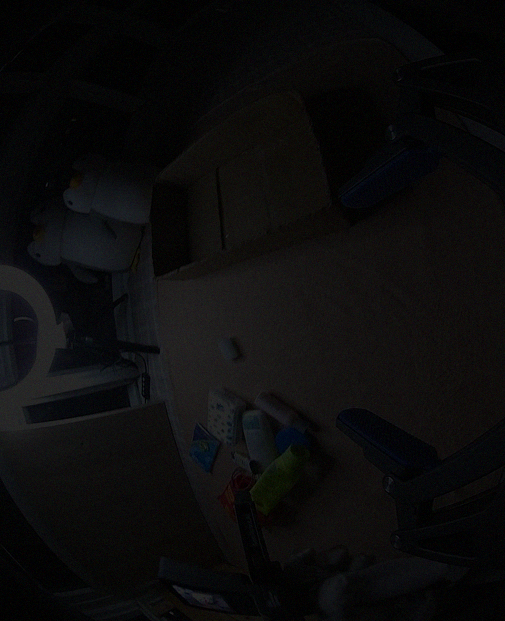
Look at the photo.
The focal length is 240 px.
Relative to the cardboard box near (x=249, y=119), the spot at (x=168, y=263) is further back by 98 millimeters.
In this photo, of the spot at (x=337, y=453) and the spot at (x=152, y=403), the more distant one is the spot at (x=152, y=403).
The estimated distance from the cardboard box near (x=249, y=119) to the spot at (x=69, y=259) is 429 millimeters.
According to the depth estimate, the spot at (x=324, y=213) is 174 millimeters from the camera.
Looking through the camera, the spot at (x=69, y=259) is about 357 millimeters away.
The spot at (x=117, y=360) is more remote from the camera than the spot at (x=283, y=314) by 166 millimeters.
